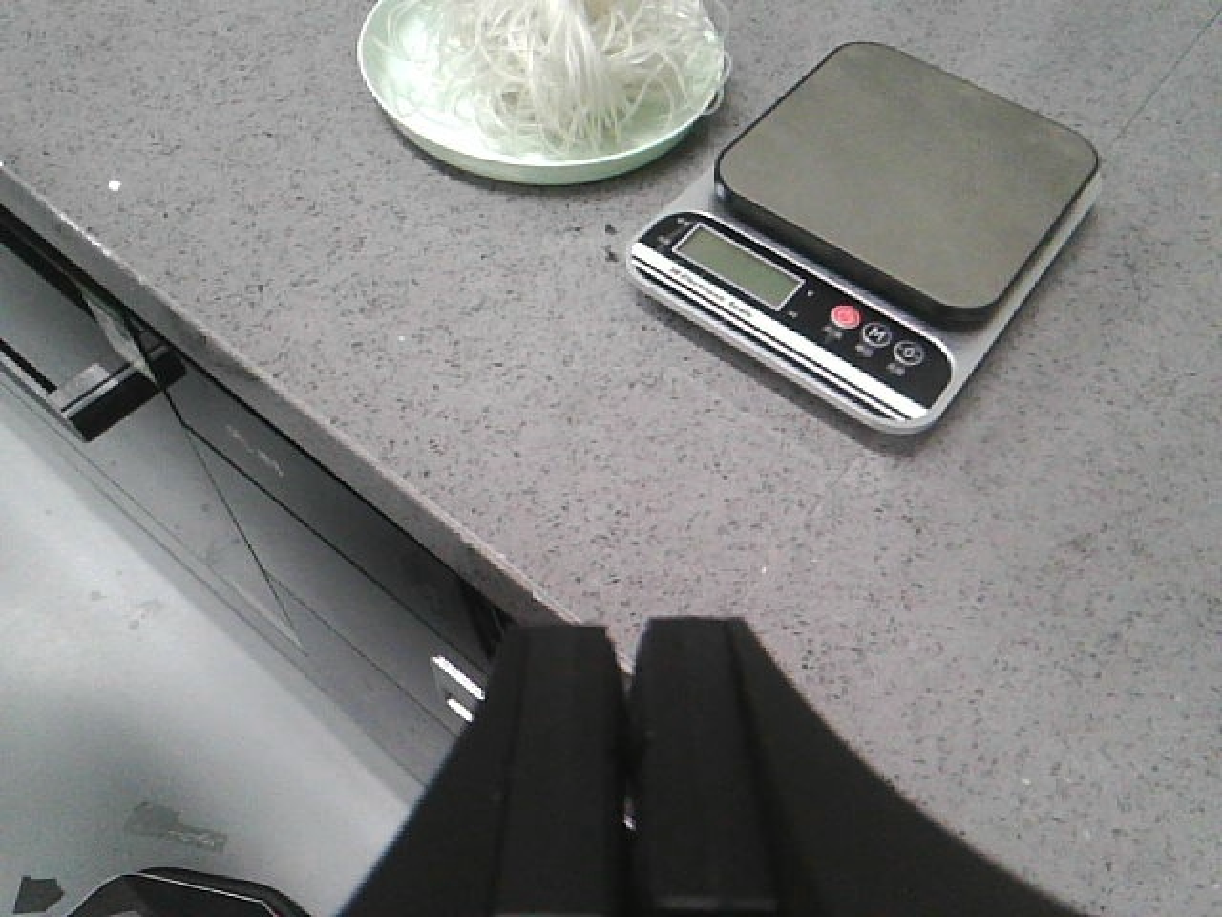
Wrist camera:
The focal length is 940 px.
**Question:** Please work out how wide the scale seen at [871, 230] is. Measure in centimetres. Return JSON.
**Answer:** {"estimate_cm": 14.1}

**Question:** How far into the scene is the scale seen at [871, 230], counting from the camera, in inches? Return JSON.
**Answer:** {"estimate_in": 15.6}

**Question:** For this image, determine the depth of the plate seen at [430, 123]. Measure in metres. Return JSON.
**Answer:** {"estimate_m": 0.458}

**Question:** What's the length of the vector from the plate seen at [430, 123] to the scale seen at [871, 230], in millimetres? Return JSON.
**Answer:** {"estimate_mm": 216}

